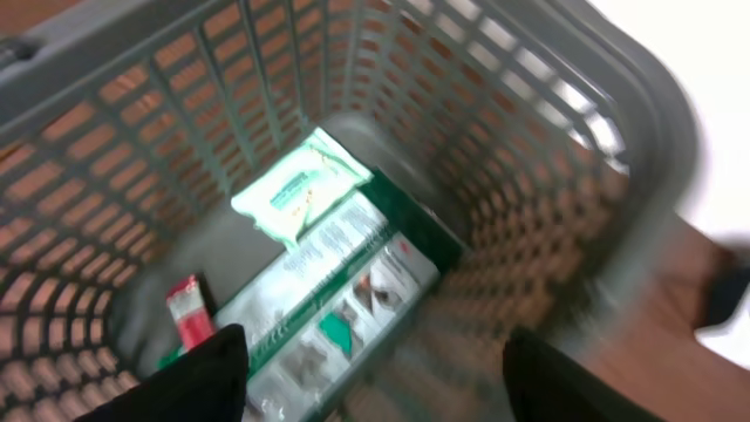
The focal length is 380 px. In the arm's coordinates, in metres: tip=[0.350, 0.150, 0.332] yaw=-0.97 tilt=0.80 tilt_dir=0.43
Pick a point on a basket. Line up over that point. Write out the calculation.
Basket: pixel (513, 111)
Spot straight below the gripper: (322, 342)
Offset right in the picture ≈ 0.138 m
Offset up in the picture ≈ 0.180 m
Picture right, in the arm's axes = (cos(yaw), sin(yaw)) = (cos(-0.97), sin(-0.97)) = (0.565, -0.825)
Picture up, in the arm's axes = (-sin(yaw), cos(yaw)) = (0.825, 0.565)
Move = offset right × picture right + offset up × picture up = 0.138 × (0.565, -0.825) + 0.180 × (0.825, 0.565) = (0.226, -0.012) m
Goal = tip + move = (0.350, 0.150) + (0.226, -0.012) = (0.576, 0.138) m
Distance to move = √(0.226² + (-0.012)²) = 0.226 m
Lined up already (within 0.02 m)? 0.226 ≥ 0.02, so no
